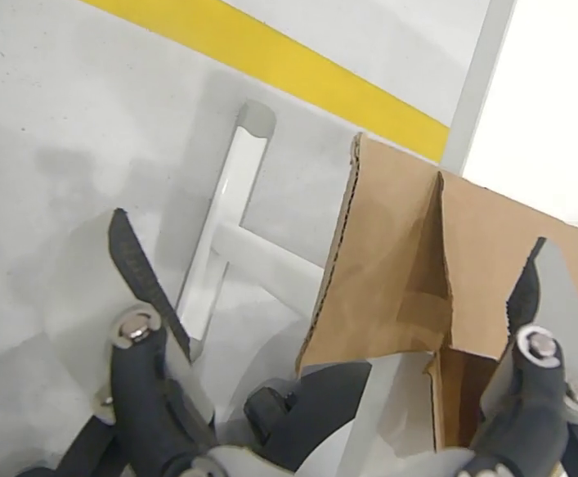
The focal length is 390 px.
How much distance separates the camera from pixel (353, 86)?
834 millimeters
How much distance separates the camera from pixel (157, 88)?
678 millimeters
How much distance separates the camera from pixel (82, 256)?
103 millimeters
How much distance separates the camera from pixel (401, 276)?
161 millimeters
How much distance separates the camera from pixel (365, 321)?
160 millimeters
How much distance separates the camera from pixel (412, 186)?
156 millimeters
